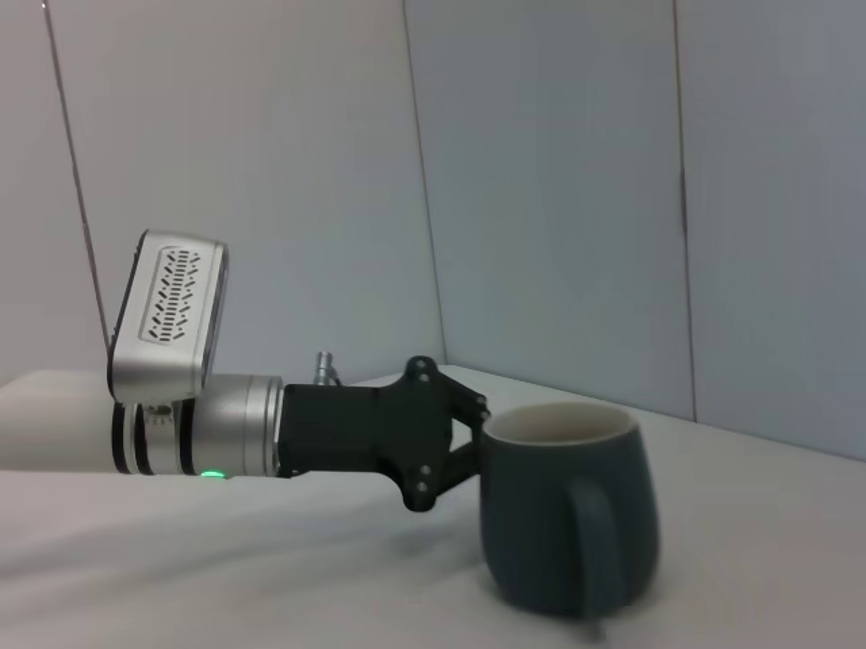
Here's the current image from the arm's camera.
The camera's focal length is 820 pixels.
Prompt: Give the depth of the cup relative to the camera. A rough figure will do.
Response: The camera is 0.39 m from the cup.

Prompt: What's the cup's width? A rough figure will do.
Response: Close to 0.09 m.

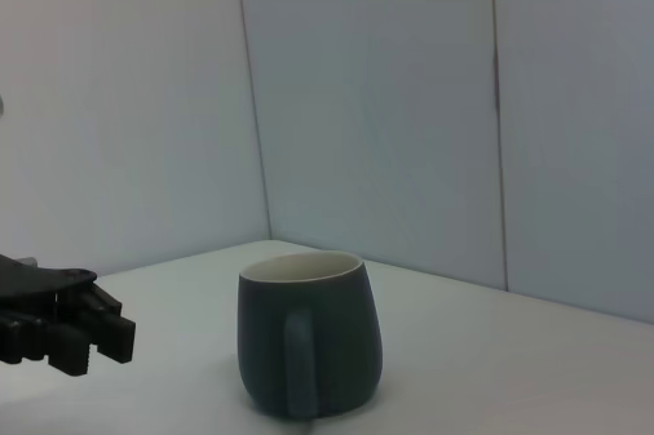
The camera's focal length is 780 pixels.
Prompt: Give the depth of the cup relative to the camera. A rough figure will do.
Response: The camera is 0.46 m from the cup.

